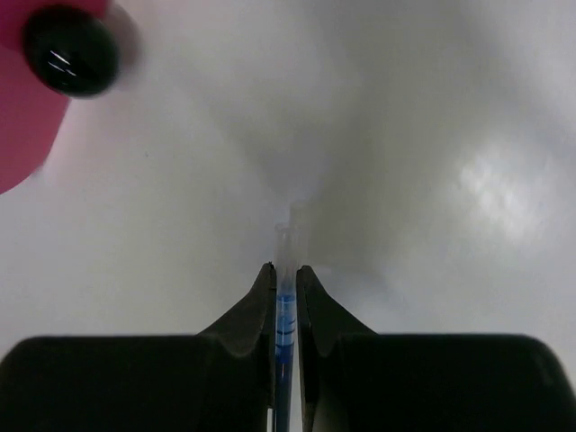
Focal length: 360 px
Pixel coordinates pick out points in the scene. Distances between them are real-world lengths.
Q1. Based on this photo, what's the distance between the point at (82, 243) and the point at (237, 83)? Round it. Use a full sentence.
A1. A straight line from the point at (82, 243) to the point at (237, 83) would be 13 cm long.

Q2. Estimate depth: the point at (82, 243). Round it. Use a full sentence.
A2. The camera sees the point at (82, 243) at a depth of 19 cm.

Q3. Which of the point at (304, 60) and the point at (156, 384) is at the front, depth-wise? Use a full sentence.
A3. Depth-wise, of the point at (304, 60) and the point at (156, 384), the nearer is the point at (156, 384).

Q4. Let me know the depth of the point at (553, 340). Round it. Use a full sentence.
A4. The point at (553, 340) has a depth from the camera of 14 cm.

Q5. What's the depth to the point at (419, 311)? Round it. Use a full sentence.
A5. The distance between the lens and the point at (419, 311) is 15 cm.

